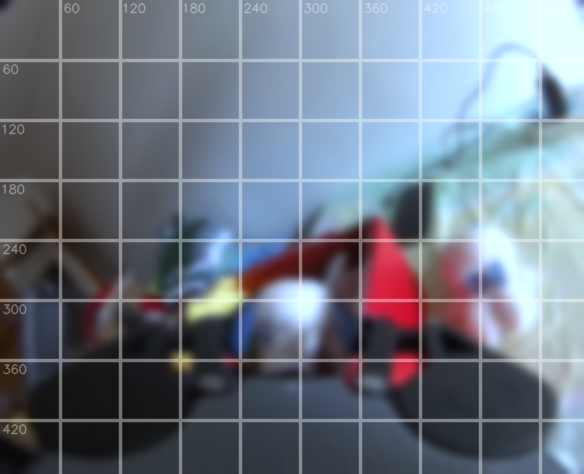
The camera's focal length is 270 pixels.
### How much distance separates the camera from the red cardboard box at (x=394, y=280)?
Approximately 22.2 cm.

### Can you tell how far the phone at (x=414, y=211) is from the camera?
Its depth is about 41.9 cm.

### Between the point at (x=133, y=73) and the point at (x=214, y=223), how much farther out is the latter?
Around 33.3 cm, I think.

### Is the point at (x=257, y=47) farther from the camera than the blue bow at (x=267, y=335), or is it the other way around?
Looks like the point at (x=257, y=47).

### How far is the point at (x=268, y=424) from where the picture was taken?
It's about 4.3 cm away.

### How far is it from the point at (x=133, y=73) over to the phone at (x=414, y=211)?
My estimate is 92.9 cm.

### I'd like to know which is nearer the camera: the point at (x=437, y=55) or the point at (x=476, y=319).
That would be the point at (x=476, y=319).

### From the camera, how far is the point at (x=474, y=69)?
Close to 39.7 cm.

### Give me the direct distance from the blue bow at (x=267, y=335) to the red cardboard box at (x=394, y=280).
Best guess: 11.7 cm.

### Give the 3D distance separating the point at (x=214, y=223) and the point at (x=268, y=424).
Around 101.0 cm, point to point.

